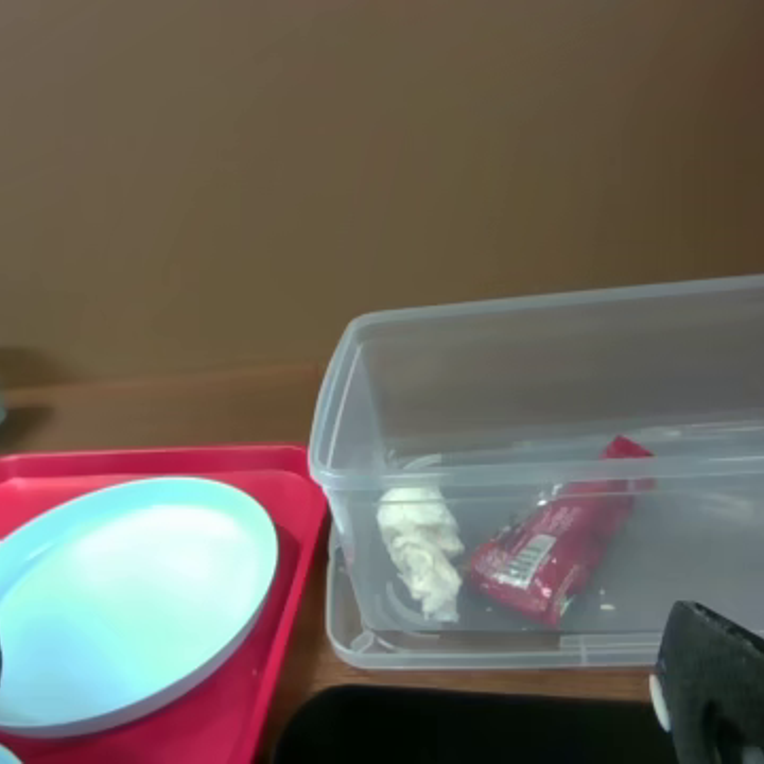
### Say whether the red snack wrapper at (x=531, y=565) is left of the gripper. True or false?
false

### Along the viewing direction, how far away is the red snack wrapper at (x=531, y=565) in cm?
29 cm

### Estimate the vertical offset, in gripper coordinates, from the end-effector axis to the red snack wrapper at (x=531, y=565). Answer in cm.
down by 12 cm

